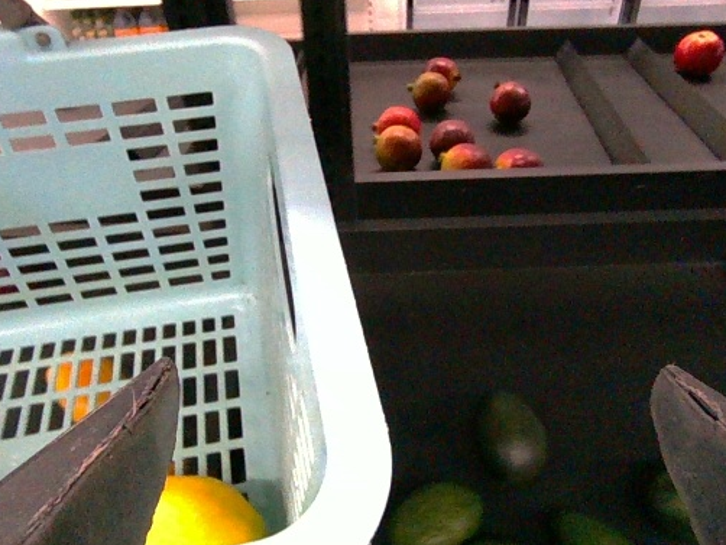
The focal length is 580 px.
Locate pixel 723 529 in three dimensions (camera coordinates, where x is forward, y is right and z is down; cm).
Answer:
(8.4, 5.2, 3.7)

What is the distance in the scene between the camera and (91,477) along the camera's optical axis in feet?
0.243

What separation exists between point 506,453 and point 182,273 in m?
0.298

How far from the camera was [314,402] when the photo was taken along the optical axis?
170 millimetres

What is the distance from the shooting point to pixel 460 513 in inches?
16.65

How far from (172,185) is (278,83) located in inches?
4.12

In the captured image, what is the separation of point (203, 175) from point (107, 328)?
0.138 meters

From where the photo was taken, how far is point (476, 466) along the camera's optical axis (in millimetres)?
497

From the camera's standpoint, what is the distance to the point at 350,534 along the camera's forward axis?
13.6 cm

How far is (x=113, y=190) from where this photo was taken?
34.3 cm

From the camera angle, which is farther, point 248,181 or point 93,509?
point 248,181

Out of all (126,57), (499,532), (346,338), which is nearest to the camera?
(346,338)

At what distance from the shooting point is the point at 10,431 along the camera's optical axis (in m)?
0.366

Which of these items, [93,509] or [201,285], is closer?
[93,509]

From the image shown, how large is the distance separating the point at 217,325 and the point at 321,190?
8.15 inches

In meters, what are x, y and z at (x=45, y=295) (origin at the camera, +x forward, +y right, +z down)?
(0.390, -0.215, 0.016)

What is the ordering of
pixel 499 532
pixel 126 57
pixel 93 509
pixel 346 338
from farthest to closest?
pixel 499 532
pixel 126 57
pixel 346 338
pixel 93 509

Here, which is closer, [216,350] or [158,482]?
[158,482]

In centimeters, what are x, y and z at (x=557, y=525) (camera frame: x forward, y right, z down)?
(45.3, 15.3, 19.8)

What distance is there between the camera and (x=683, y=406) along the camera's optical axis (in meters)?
0.092

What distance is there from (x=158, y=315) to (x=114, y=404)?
34.0cm

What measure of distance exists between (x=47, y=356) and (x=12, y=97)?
182 mm

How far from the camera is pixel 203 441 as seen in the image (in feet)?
1.145
